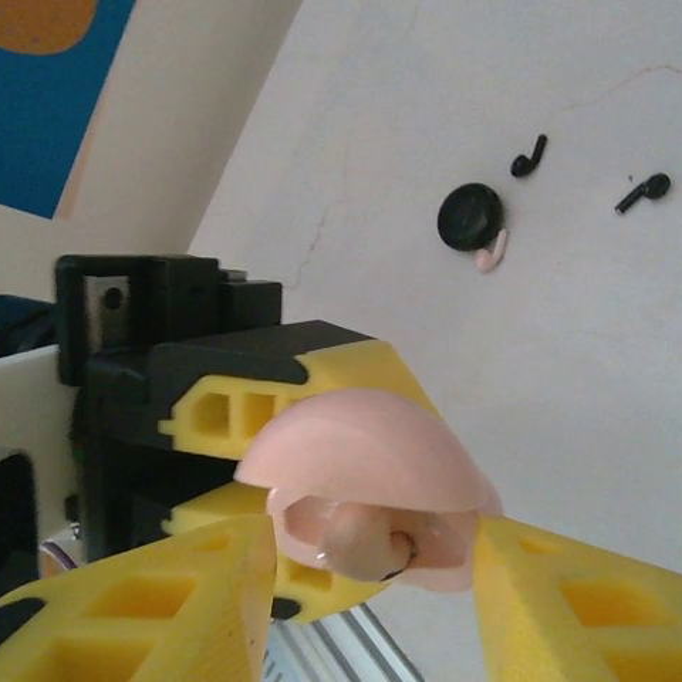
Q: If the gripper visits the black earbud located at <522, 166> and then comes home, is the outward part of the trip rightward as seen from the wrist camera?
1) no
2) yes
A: 2
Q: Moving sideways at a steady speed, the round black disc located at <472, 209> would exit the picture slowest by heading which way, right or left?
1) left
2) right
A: 1
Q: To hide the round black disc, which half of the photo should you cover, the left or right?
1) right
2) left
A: 1
